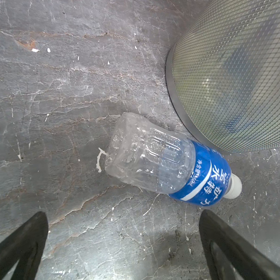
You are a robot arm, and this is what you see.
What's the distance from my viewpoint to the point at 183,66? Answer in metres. ~0.213 m
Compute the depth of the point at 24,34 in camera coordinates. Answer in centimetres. ~15.9 cm
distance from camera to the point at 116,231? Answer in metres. ~0.165 m
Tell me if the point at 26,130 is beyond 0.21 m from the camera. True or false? False
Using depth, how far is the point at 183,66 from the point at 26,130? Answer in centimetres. ~20.1 cm
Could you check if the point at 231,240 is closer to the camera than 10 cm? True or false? True
